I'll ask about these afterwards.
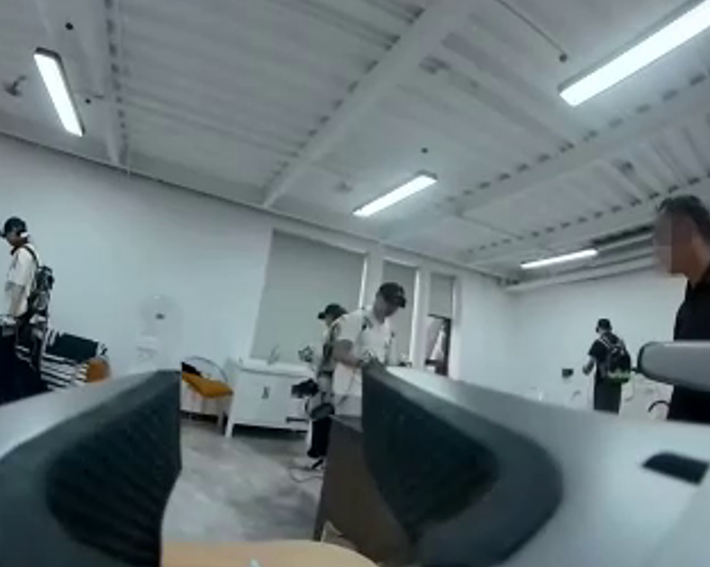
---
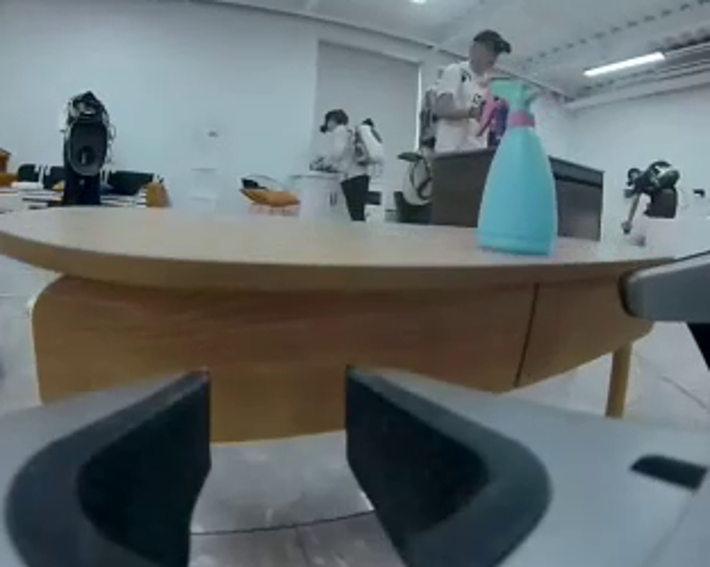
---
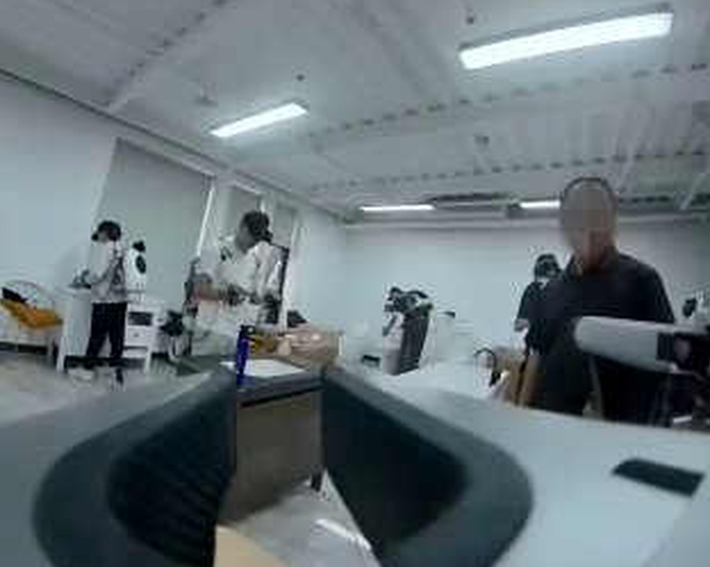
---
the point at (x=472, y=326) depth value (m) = 5.41
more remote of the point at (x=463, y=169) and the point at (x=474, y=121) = point at (x=463, y=169)
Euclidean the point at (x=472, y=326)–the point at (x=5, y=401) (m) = 5.53
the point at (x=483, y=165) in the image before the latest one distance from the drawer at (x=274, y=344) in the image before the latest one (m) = 1.31
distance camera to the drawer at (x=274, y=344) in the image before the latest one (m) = 0.20
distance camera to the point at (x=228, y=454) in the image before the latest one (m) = 0.58
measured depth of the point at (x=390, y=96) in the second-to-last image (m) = 3.83
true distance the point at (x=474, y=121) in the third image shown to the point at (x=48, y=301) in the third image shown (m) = 4.16
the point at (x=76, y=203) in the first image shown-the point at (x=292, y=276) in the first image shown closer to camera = point at (x=76, y=203) in the first image shown
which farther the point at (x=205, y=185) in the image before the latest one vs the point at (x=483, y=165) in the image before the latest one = point at (x=205, y=185) in the image before the latest one
